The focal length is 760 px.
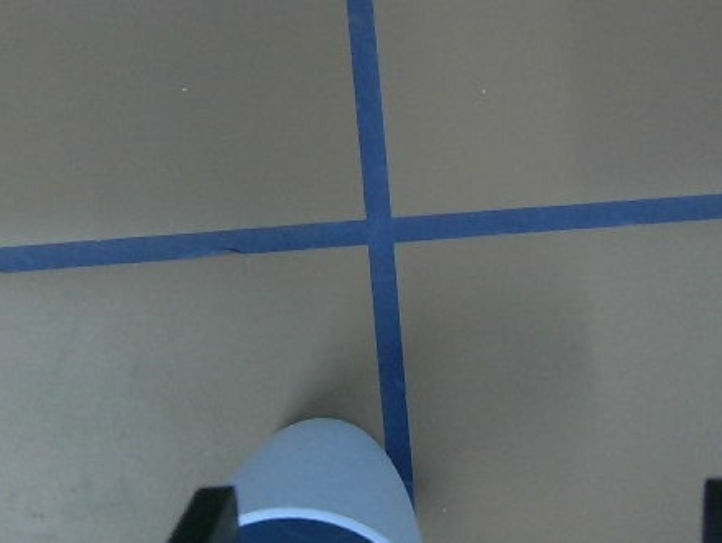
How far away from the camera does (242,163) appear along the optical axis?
0.955 feet

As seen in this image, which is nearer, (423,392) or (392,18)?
(392,18)

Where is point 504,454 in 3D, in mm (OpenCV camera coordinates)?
(57, 72, 305)

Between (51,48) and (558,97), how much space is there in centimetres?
19.0

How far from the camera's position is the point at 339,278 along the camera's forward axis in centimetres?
29.7

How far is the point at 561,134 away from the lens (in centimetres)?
28.5

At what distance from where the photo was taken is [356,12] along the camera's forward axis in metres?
0.280

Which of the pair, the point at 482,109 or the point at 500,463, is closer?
the point at 482,109

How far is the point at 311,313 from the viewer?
0.981ft

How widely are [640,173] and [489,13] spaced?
0.276 feet

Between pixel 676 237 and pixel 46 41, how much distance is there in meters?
0.249

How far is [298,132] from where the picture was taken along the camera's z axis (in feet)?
0.947

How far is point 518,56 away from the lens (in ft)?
0.922

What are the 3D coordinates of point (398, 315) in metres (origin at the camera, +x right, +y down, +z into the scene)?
(0.015, 0.017, 0.298)

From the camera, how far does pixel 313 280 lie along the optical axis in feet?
0.975

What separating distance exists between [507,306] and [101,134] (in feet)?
0.550

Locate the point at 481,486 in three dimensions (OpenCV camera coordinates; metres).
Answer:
(0.048, 0.085, 0.307)

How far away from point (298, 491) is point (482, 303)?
4.56 inches

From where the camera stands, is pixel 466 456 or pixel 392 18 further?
pixel 466 456

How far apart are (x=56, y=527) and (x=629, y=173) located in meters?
0.263

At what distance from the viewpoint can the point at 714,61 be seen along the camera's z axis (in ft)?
0.914
